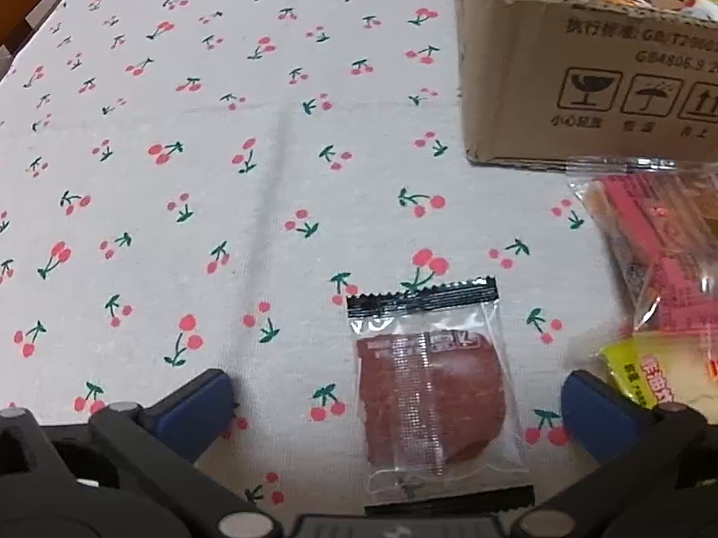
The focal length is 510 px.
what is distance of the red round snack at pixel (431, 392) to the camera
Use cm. around 13.9cm
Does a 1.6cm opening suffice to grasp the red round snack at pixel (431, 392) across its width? no
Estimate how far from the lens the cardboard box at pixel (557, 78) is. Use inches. around 6.1in
